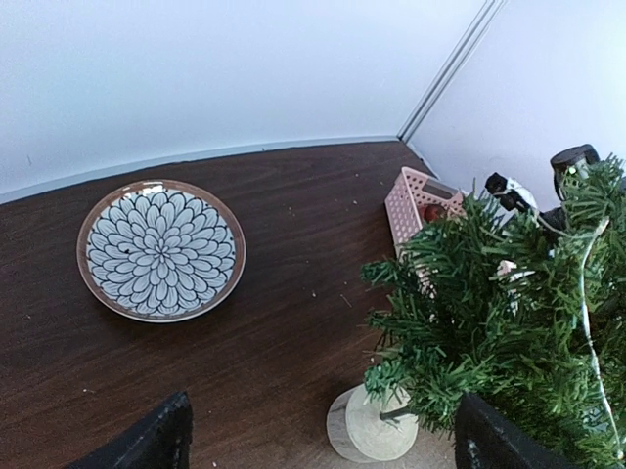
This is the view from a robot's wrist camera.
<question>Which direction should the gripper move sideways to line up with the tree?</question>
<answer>right</answer>
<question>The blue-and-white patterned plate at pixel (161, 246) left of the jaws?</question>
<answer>yes</answer>
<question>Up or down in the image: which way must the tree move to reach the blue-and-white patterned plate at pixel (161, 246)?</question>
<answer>up</answer>
